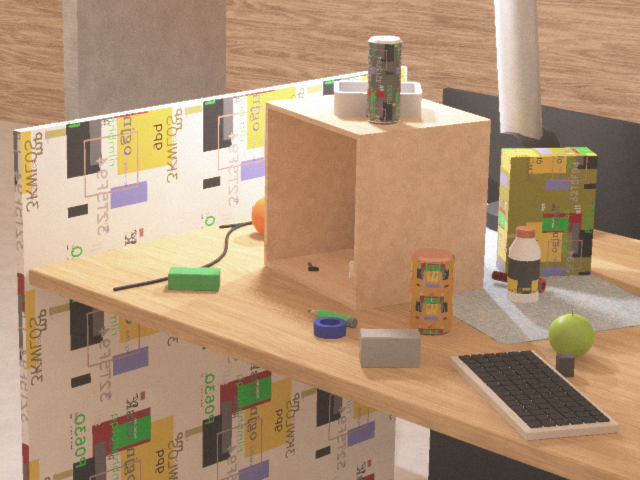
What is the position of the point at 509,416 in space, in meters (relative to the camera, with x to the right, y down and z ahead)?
(0.251, 0.233, 2.362)

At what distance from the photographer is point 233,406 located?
344.0 centimetres

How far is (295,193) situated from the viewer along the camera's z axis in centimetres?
304.5

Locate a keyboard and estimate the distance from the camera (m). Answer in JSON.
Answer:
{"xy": [533, 395], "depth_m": 2.425}

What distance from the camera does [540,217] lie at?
2.992m

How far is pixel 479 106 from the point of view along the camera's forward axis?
11.980 feet

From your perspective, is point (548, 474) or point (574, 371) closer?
point (574, 371)

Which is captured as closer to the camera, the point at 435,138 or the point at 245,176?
the point at 435,138

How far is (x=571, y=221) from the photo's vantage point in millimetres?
3002

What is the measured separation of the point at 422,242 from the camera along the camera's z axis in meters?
2.856

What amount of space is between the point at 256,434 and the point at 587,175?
0.913m

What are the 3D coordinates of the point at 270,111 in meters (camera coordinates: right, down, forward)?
(-0.083, -0.214, 2.980)

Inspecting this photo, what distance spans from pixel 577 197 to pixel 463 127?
27.4cm

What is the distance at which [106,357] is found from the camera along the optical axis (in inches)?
125.21

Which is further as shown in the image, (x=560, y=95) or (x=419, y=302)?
(x=560, y=95)

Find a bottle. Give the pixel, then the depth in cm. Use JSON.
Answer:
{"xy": [524, 267], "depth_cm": 286.1}

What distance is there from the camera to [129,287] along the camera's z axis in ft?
9.562

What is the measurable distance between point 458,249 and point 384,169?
8.31 inches

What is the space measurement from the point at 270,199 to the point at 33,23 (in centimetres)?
457.2
